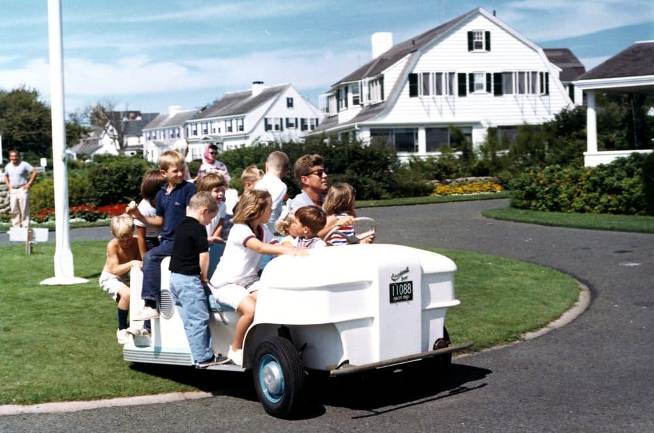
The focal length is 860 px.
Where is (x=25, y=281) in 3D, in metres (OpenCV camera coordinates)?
(-4.37, 0.94, 12.38)

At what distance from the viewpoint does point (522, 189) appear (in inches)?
972

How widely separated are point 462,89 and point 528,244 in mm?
35967

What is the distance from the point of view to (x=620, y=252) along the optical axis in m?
15.0

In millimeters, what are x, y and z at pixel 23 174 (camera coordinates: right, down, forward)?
(-7196, -986, 20312)

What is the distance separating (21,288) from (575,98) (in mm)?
53130

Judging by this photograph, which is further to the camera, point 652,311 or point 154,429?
point 652,311

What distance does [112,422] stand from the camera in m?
6.04

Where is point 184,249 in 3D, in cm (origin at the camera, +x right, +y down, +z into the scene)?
(-111, 26, 666)

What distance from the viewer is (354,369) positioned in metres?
5.72

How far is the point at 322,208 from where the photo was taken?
748cm

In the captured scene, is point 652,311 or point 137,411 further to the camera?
point 652,311

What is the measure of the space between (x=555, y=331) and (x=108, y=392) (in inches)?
187

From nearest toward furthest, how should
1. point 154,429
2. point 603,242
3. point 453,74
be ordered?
point 154,429
point 603,242
point 453,74

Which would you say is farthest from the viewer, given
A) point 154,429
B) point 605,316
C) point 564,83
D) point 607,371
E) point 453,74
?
point 564,83

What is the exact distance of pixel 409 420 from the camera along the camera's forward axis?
590cm

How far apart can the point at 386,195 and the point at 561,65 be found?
39.1 meters

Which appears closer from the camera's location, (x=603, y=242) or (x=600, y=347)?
(x=600, y=347)

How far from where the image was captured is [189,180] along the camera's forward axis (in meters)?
8.63

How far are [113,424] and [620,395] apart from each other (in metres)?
3.72

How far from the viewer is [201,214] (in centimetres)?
680

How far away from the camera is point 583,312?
10.0 meters

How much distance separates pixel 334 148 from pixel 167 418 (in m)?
28.5
